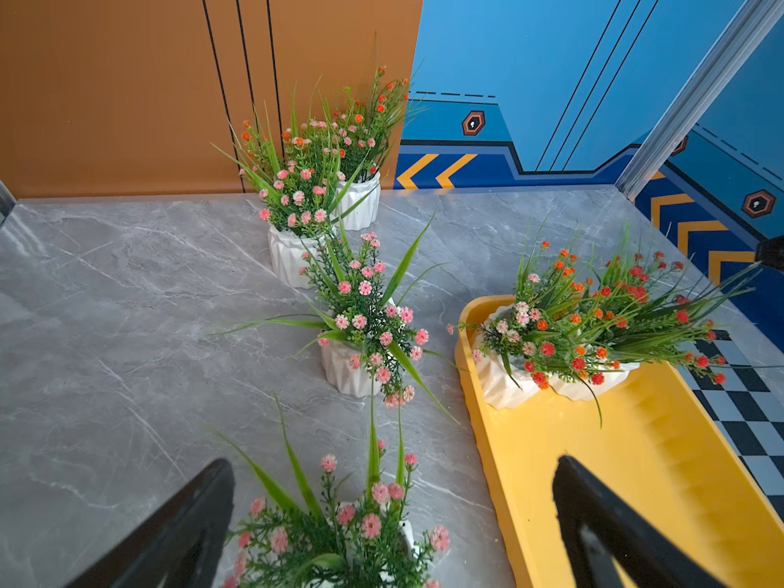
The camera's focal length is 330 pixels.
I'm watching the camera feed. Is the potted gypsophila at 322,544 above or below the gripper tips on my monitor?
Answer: below
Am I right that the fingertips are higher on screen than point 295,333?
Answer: no
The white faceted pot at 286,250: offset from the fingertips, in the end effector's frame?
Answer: 135 mm left / 56 mm down / 320 mm forward
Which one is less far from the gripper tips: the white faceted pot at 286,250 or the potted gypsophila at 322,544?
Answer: the potted gypsophila
